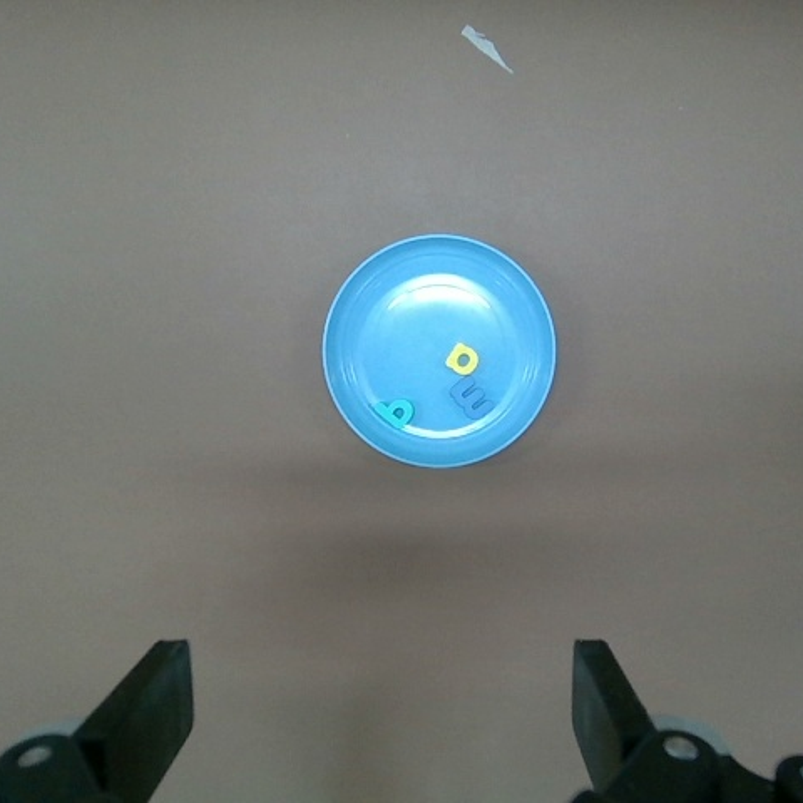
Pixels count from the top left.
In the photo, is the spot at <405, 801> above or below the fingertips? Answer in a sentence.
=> In the photo, the spot at <405, 801> is below the fingertips.
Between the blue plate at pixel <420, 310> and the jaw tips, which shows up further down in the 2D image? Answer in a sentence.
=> In the 2D image, the jaw tips appear further down.
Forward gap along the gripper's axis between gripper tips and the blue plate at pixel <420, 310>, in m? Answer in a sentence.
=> The along-axis distance from the fingertips to the blue plate at pixel <420, 310> works out to 0.410 m.
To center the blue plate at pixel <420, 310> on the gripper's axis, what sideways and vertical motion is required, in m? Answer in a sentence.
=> Aligning the claw with the blue plate at pixel <420, 310> in the end effector's frame takes 0.006 m to the right and 0.112 m up.
